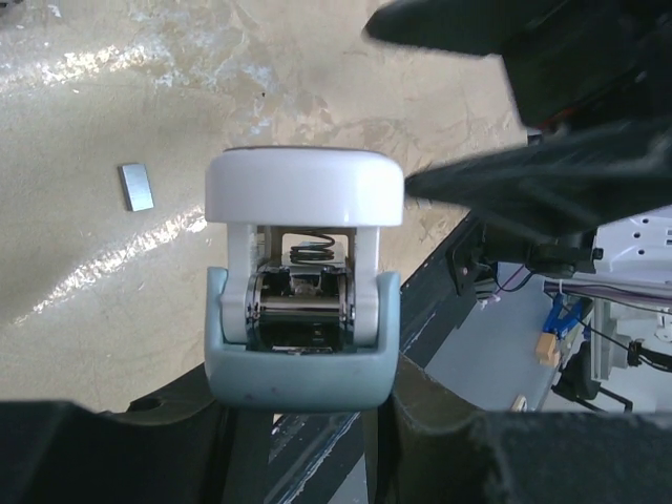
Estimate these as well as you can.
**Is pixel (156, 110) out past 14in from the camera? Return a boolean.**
False

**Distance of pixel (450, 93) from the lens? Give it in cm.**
48.4cm.

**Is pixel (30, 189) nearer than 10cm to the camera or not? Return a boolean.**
False

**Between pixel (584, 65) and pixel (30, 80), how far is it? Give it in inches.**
It's about 9.5in.

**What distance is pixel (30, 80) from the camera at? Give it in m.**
0.186m or so.

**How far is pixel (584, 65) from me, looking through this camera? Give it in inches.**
6.4in, roughly.

